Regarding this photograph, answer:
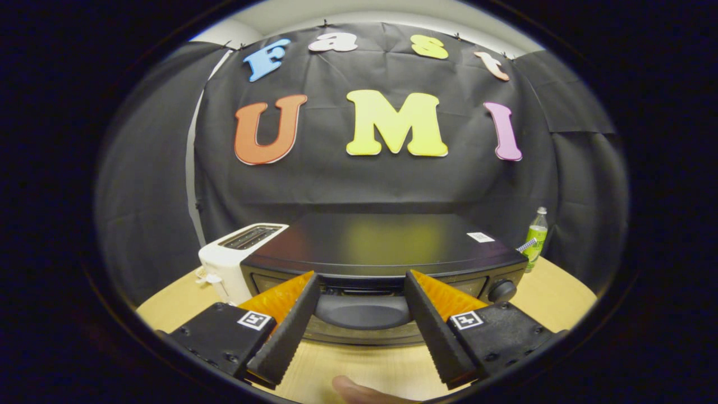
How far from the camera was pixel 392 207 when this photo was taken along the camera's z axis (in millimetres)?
568

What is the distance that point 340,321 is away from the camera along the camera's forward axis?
120 millimetres

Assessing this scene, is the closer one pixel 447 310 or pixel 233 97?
pixel 447 310

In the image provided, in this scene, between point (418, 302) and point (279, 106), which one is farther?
point (279, 106)

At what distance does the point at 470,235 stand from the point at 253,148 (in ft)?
2.348

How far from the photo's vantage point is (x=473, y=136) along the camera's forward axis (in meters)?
0.549

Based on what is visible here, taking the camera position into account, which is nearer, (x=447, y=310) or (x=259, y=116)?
(x=447, y=310)

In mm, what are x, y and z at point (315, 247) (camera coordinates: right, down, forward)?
(-58, 52, 211)

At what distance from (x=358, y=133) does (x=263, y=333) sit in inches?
24.61

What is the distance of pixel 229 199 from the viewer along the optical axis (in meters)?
0.570

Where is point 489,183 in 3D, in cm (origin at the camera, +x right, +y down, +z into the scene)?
(46.5, -10.8, 55.7)

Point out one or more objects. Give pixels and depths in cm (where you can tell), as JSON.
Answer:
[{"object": "green bottle", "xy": [535, 235]}, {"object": "wooden table", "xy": [561, 294]}, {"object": "black toaster oven", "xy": [381, 244], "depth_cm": 21.8}, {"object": "curved handle", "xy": [362, 311], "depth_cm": 12.4}, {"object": "round knob", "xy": [502, 290], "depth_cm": 13.9}, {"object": "white slot toaster", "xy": [235, 255], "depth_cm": 22.1}]

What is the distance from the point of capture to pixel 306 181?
0.571 m

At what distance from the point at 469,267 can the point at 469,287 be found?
25mm

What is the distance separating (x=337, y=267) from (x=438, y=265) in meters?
0.096

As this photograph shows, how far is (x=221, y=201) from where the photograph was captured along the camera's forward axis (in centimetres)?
57.3

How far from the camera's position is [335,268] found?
0.161 m

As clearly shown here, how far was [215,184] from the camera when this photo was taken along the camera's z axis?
1.844 ft
